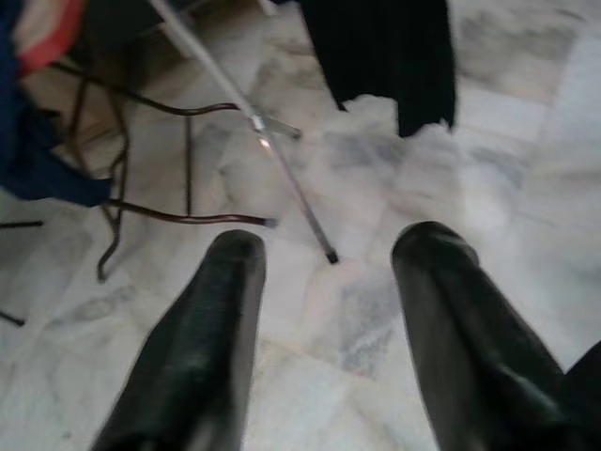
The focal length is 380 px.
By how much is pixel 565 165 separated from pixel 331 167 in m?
0.543

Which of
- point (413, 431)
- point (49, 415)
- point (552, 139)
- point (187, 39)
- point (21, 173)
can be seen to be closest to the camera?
point (21, 173)

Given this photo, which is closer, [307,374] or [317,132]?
[307,374]

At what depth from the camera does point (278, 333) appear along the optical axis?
2.953ft

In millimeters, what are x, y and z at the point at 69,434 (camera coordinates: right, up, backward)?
(-612, -537, -985)

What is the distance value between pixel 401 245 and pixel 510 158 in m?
0.903

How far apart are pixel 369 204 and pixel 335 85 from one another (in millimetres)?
298

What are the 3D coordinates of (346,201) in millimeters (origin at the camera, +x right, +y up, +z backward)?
(107, 67, -982)

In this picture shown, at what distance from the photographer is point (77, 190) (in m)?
0.473

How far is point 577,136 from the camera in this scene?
83.7 centimetres

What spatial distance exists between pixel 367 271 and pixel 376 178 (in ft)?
0.820

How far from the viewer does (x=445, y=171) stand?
0.914m

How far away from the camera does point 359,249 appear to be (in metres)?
0.912

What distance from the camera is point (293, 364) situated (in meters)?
0.858

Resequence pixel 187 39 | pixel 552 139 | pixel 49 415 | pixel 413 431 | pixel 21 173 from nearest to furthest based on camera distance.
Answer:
pixel 21 173 → pixel 187 39 → pixel 413 431 → pixel 552 139 → pixel 49 415

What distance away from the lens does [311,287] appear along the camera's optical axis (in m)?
0.917

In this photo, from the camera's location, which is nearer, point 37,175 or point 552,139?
point 37,175

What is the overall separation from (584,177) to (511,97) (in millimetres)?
262

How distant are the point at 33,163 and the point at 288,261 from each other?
627 millimetres

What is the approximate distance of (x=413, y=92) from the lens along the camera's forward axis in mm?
722

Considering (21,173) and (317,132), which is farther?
(317,132)

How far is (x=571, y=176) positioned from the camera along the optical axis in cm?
81.2

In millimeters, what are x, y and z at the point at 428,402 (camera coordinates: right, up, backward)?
(25, -36, -77)
